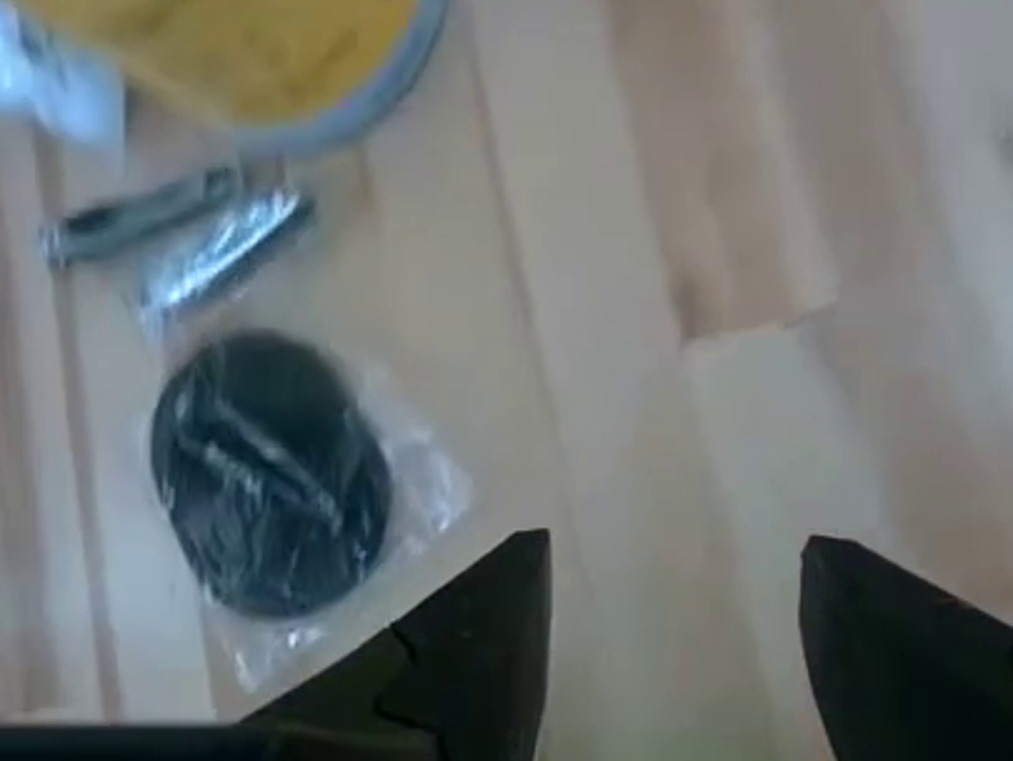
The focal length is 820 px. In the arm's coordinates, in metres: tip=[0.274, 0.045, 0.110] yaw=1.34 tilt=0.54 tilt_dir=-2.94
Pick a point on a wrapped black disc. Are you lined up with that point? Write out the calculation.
Wrapped black disc: at (273, 479)
Spot straight below the gripper: (743, 542)
Error right in the picture ~ -0.143 m
Error up in the picture ~ 0.019 m
Picture right, in the arm's axes = (cos(yaw), sin(yaw)) = (cos(1.34), sin(1.34)) = (0.229, 0.973)
Picture up, in the arm's axes = (-sin(yaw), cos(yaw)) = (-0.973, 0.229)
Move = error right * picture right + error up * picture up = -0.143 * (0.229, 0.973) + 0.019 * (-0.973, 0.229) = (-0.051, -0.135) m
Goal = tip + move = (0.274, 0.045) + (-0.051, -0.135) = (0.223, -0.090) m
Length of the move = sqrt((-0.051)**2 + (-0.135)**2) = 0.144 m
Lined up (within 0.02 m)? 0.144 >= 0.02, so no
